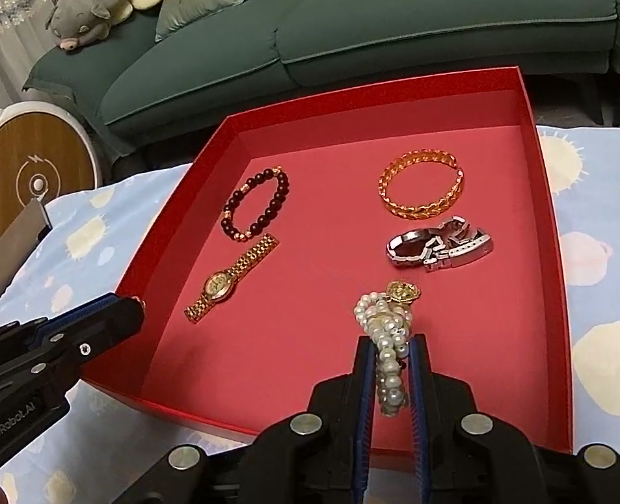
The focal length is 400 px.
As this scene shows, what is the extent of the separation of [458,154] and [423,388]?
0.686ft

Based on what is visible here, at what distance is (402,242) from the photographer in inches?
8.05

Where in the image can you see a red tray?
(553, 287)

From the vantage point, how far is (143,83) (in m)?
1.014

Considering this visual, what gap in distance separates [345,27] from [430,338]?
0.721m

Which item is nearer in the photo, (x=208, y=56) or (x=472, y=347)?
(x=472, y=347)

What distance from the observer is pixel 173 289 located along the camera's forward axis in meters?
0.272

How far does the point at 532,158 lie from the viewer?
7.48 inches

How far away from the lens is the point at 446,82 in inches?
9.72

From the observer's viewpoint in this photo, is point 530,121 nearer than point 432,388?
No

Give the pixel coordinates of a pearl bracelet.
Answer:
(391, 335)

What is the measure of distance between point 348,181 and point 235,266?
10.0 cm

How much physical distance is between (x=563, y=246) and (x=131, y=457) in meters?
0.281

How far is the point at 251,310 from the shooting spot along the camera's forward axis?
0.243 metres

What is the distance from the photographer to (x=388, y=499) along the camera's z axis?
14.3 centimetres

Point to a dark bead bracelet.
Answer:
(257,203)

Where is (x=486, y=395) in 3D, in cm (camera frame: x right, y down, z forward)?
(7.4, 6.3, 15.3)

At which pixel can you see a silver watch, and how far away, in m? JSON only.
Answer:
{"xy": [439, 242], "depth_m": 0.203}

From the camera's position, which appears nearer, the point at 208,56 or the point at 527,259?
the point at 527,259

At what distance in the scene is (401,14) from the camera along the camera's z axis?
0.651 metres

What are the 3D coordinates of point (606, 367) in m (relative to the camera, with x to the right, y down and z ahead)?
(0.125, 0.053, 0.133)

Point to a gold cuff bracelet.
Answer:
(421,192)

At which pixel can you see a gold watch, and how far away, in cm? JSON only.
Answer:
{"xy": [230, 278], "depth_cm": 25.9}
